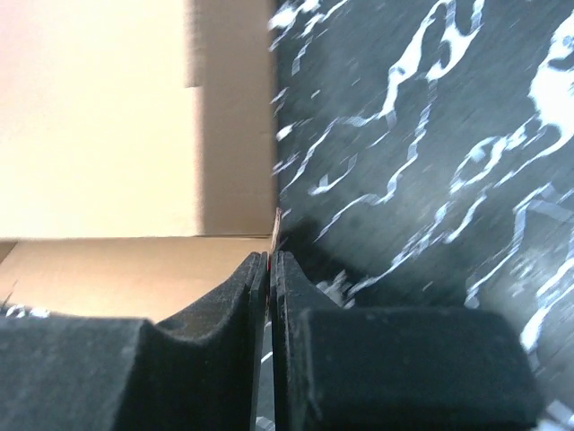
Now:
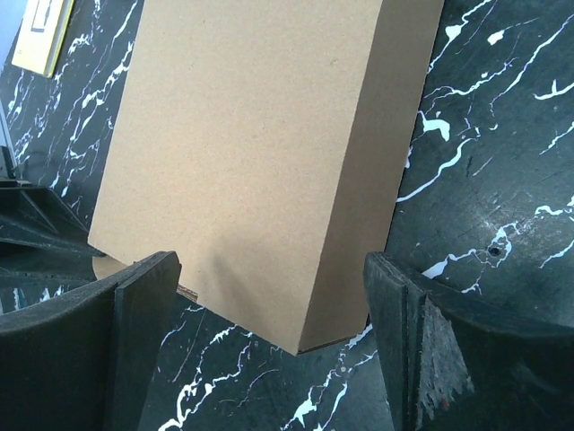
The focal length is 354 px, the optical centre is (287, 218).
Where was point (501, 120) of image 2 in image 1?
[290, 208]
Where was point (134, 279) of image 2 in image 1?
on the gripper
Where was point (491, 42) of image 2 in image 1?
[281, 136]
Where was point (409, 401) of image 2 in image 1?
on the gripper
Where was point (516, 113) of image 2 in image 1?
[299, 202]
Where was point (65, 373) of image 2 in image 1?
on the gripper
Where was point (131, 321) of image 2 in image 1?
on the gripper
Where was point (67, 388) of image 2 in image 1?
on the gripper
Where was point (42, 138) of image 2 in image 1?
out of view
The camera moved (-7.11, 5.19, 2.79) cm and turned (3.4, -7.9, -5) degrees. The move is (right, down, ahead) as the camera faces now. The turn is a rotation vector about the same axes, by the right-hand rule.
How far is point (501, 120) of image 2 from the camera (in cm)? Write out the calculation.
In image 1: (290, 208)
Lens distortion: small
With the camera's turn undone = (290, 208) rotated by (-3.4, 7.9, 5) degrees = (339, 231)
Parallax in x = 339 − 501 = -162 px
Pixels from centre = 339 − 287 = 52 px
Depth = (focal length × move right − pixels from centre × move ahead) ÷ parallax = (354 × (-7.11) − 52 × 2.79) ÷ (-162) = (-2516.94 − 145.08) ÷ (-162) = -2662.02 ÷ (-162) = 16.4 cm
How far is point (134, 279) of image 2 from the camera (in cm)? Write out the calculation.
In image 1: it moves with the camera, so can't triangulate
Depth ≈ 10.5 cm
